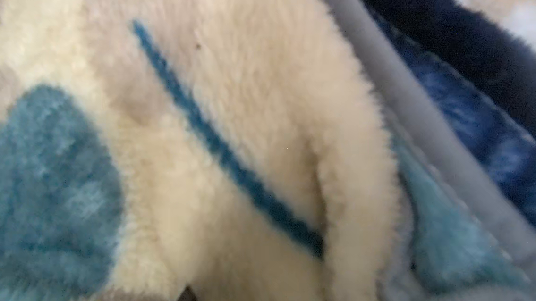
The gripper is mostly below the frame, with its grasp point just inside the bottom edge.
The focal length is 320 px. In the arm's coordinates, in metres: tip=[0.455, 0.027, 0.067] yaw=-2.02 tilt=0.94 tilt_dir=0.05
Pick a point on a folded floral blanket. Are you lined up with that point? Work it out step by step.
Folded floral blanket: at (158, 84)
Spot straight below the gripper: (272, 300)
Gap right in the image ≈ -0.010 m
Gap up in the image ≈ 0.053 m
Image right, in the arm's axes = (cos(yaw), sin(yaw)) = (cos(-2.02), sin(-2.02)) = (-0.434, -0.901)
Image up, in the arm's axes = (-sin(yaw), cos(yaw)) = (0.901, -0.434)
Move = gap right × image right + gap up × image up = -0.010 × (-0.434, -0.901) + 0.053 × (0.901, -0.434) = (0.052, -0.014) m
Target = tip + move = (0.455, 0.027) + (0.052, -0.014) = (0.507, 0.013) m
Distance to move = √(0.052² + (-0.014)²) = 0.054 m
Lined up (within 0.02 m)? 0.054 ≥ 0.02, so no
